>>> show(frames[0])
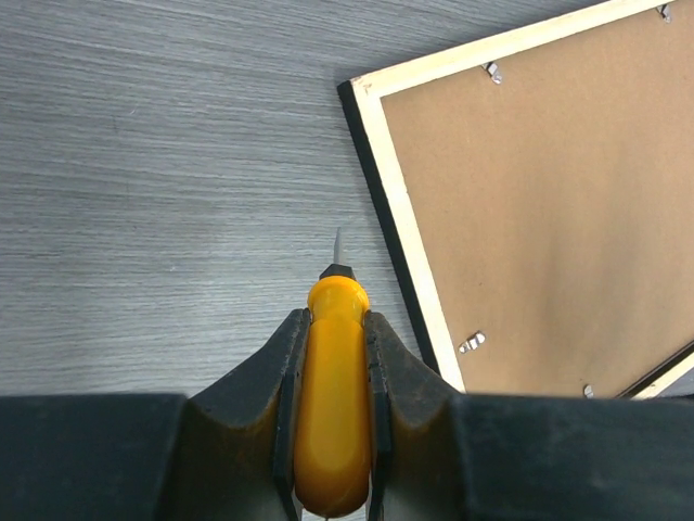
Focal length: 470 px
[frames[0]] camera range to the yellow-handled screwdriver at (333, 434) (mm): 91
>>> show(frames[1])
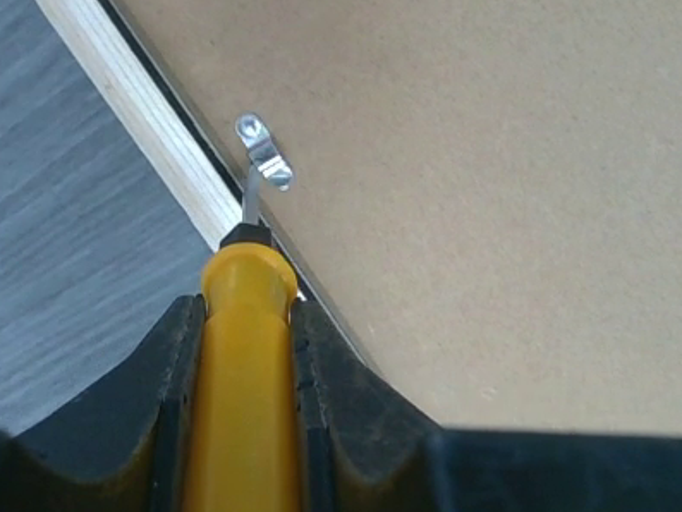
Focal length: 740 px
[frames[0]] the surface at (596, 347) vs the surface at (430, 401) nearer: surface at (430, 401)
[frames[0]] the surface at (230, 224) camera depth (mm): 272
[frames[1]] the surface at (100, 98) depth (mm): 213
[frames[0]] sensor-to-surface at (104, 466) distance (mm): 33
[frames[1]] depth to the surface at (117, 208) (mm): 225
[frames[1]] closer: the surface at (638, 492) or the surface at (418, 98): surface at (638, 492)
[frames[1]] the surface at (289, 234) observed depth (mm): 217
